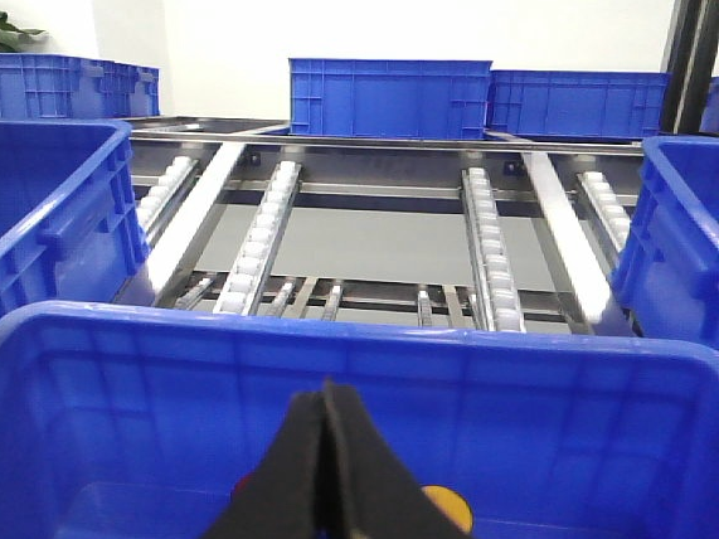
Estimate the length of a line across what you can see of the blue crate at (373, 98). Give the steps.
True size ~ 42.2 cm
Edge pixels: (291, 98), (484, 100)
Size in pixels = sqrt((484 - 291)**2 + (100 - 98)**2) = 193 px
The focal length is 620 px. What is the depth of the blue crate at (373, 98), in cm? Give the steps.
Depth = focal length * true size / size in pixels = 620 * 42.2 / 193 = 135.6 cm
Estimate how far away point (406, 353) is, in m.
0.368
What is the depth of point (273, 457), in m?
0.089
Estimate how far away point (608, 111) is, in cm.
160.9
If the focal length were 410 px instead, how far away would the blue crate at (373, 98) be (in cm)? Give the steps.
Depth = focal length * true size / size in pixels = 410 * 42.2 / 193 = 89.6 cm
